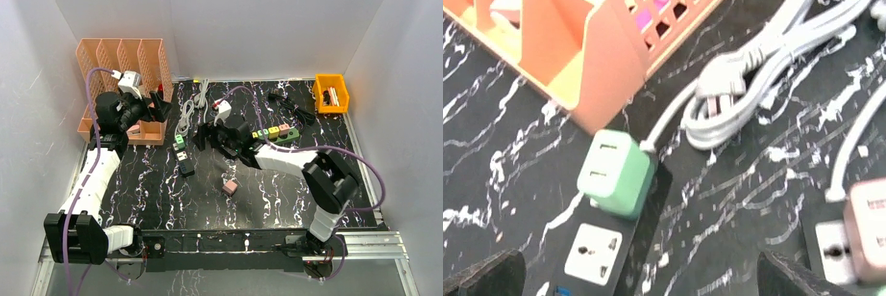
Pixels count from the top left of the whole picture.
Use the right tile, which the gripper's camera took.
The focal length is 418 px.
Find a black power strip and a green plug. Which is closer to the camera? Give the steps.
Black power strip: pixel (628, 263), depth: about 27.8 cm
Green plug: pixel (615, 171), depth: about 24.2 cm
Compare the depths: 24.2 < 27.8
Answer: green plug
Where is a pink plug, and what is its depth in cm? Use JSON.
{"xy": [881, 227], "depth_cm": 18.6}
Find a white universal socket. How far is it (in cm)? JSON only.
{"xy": [593, 254], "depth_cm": 27.9}
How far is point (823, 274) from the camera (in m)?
0.231
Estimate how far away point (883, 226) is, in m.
0.186
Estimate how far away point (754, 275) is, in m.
0.272
